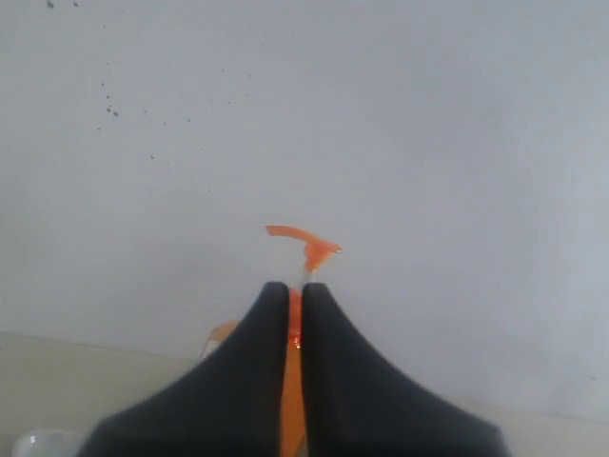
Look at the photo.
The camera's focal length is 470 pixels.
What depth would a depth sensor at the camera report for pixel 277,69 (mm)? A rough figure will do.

682mm

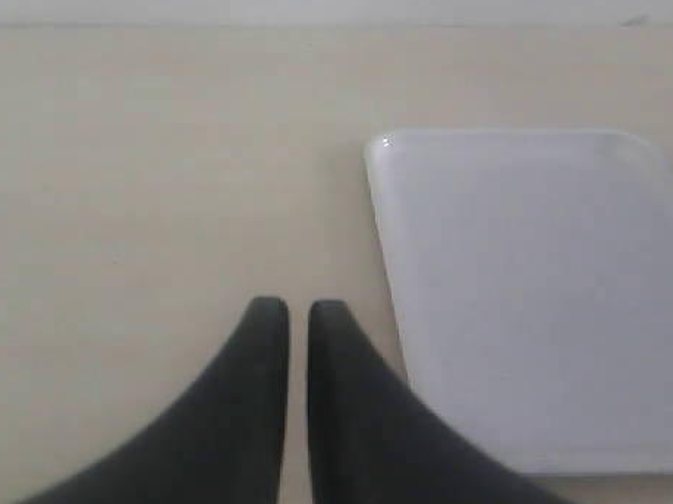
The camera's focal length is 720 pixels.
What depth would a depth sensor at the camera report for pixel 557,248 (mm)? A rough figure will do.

421mm

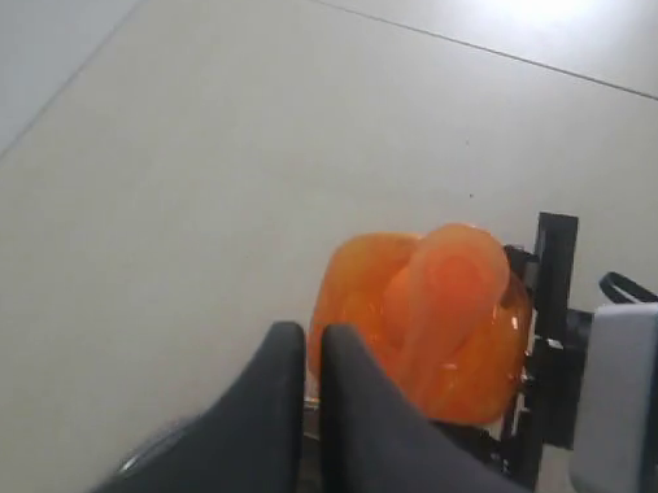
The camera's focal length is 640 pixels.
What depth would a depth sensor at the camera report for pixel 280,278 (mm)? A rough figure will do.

498mm

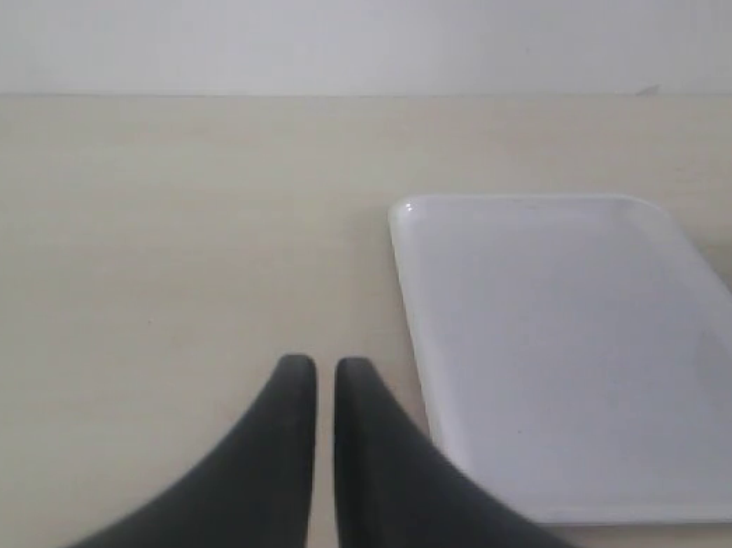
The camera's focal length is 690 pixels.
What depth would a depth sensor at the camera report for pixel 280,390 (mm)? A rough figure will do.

101mm

